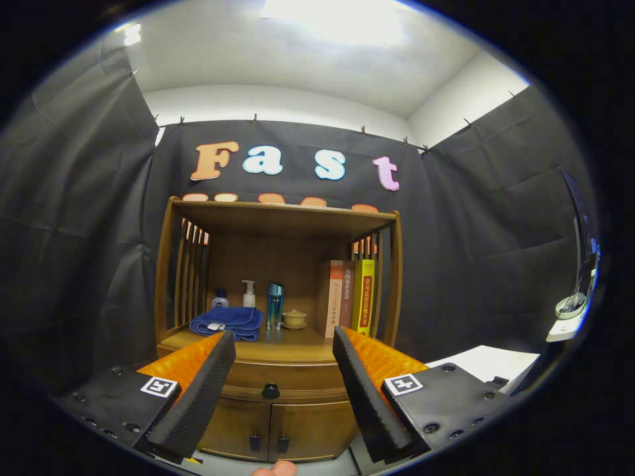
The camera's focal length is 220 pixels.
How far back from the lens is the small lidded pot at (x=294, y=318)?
Its depth is about 700mm.

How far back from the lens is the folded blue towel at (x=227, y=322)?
Its depth is about 530mm.

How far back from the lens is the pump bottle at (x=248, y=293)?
Its depth is about 741mm.

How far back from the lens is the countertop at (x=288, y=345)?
Its depth is about 532mm.

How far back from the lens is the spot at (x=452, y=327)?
Its depth is about 1231mm.

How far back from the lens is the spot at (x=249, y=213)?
Its depth is about 541mm.

